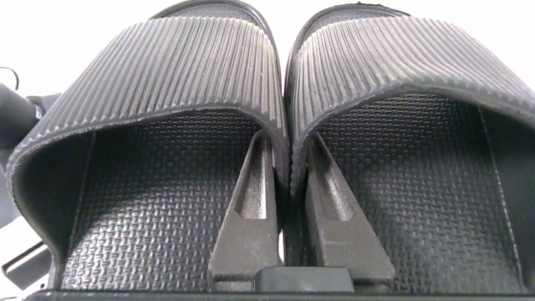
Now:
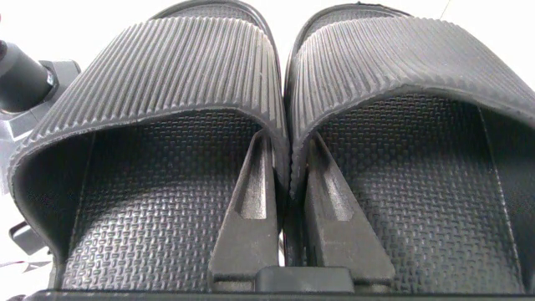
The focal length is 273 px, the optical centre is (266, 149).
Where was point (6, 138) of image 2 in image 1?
hidden
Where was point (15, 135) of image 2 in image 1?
hidden
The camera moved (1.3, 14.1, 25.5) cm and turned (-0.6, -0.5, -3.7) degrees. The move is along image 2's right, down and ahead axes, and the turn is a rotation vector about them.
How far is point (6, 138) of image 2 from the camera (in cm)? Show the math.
Match in image 1: hidden, so can't triangulate
Depth ≈ 39.0 cm
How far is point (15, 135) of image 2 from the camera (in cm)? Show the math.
Match in image 1: hidden, so can't triangulate
Depth ≈ 39.2 cm
